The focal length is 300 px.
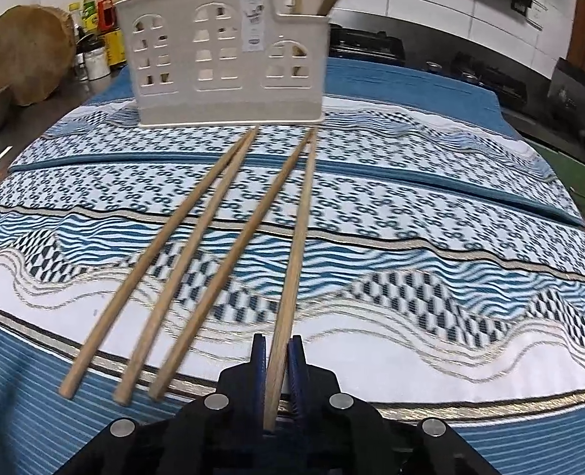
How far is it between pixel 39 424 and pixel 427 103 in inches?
19.50

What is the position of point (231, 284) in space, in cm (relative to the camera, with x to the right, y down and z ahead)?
(-3.1, 2.4, 15.1)

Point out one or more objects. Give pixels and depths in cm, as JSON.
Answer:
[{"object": "patterned cloth", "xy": [471, 278], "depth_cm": 16.0}]

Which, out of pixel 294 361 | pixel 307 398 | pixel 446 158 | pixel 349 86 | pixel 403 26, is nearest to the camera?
pixel 307 398

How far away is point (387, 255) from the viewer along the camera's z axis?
0.17 metres

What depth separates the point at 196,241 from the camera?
0.17 metres

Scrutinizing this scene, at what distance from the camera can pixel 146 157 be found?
23.3 centimetres

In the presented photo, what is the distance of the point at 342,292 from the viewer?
152 millimetres

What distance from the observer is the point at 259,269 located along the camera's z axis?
0.521 feet

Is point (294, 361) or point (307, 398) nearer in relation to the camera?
point (307, 398)

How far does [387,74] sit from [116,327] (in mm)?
478

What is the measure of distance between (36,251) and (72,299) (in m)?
0.07

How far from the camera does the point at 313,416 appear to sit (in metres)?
0.07

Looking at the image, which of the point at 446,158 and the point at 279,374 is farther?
the point at 446,158

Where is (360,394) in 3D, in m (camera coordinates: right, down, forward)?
(0.030, 0.066, 0.115)

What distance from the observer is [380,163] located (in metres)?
0.23

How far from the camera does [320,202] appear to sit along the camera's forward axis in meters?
0.20

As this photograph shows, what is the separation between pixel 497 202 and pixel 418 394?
0.613 feet
